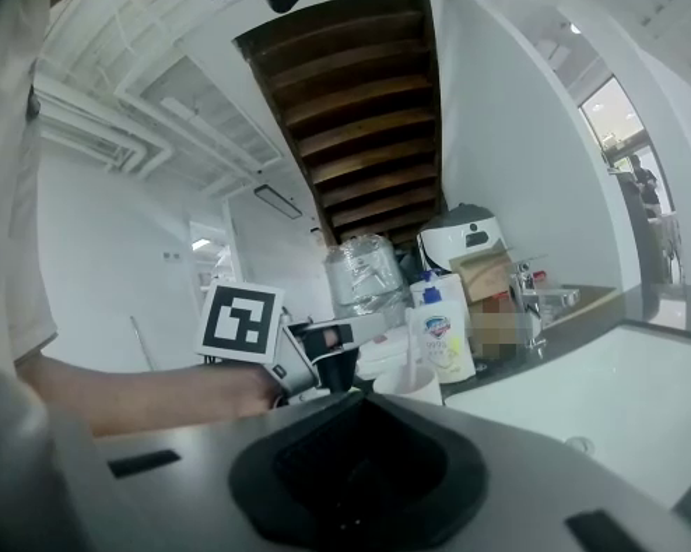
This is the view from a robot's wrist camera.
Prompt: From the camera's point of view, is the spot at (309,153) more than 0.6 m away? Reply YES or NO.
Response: YES.

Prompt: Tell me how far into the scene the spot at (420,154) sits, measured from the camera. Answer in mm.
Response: 1685

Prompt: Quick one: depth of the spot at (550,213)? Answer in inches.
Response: 29.7

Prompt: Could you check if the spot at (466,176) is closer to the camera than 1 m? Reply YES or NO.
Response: NO.

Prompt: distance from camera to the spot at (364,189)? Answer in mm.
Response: 1945

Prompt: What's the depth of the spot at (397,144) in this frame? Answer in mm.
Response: 1668

